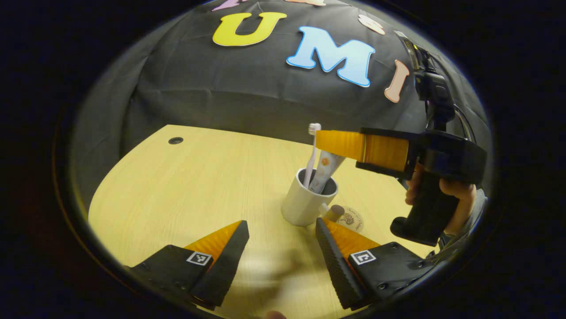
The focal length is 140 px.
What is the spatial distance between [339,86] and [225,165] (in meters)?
0.61

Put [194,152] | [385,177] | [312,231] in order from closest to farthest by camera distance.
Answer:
1. [312,231]
2. [194,152]
3. [385,177]

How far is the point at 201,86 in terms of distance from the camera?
49.2cm

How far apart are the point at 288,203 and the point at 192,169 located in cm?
29.5

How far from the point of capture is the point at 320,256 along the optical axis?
0.730 ft

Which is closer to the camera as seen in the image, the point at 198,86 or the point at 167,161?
the point at 167,161

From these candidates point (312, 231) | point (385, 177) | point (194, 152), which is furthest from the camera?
point (385, 177)

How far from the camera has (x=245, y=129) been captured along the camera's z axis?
2.116 feet

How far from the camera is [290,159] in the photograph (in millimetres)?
540

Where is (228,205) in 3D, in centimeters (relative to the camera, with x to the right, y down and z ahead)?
(-12.2, 11.3, 29.1)

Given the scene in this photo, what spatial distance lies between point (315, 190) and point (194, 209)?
260 mm

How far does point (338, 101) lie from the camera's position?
0.57m

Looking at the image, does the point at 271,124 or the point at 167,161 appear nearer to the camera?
the point at 167,161

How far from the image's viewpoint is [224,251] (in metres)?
0.08

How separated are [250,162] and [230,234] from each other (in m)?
0.36

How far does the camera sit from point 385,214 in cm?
36.9

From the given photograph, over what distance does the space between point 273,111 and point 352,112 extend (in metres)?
0.39

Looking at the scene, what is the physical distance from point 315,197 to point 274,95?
521 mm

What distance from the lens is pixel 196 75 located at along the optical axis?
45.1 centimetres

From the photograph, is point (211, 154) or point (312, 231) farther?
point (211, 154)

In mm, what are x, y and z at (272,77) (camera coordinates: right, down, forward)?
(-42, -407, 500)

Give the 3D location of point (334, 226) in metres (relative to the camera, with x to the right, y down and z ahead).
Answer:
(0.053, 0.075, 0.126)

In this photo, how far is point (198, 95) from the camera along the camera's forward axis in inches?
20.29
